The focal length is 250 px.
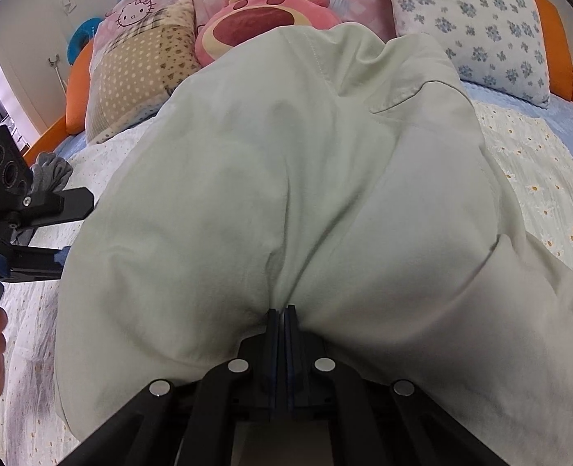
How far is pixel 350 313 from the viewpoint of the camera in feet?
0.303

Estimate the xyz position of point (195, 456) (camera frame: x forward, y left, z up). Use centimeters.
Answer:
(3.6, 2.0, -4.7)

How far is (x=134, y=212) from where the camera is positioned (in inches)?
4.13

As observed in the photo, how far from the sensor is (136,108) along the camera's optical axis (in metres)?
0.493

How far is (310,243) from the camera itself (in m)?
0.116

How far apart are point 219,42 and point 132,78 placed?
0.744 ft

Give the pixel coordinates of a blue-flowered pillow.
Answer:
(476,31)

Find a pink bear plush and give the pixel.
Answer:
(268,15)

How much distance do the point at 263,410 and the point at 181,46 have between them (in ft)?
2.255

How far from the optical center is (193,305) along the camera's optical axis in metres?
0.092

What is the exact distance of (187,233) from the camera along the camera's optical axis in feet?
0.336

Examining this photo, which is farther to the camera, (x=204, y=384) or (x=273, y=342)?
(x=273, y=342)

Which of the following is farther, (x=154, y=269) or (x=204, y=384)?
(x=154, y=269)

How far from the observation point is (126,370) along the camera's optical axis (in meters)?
0.069

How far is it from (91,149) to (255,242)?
0.658m

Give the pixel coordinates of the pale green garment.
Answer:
(284, 183)

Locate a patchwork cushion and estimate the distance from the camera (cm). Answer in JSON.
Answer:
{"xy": [140, 61], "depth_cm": 42.9}

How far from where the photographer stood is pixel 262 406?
2.32 inches

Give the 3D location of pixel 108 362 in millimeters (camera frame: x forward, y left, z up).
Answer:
(69, 68, -47)
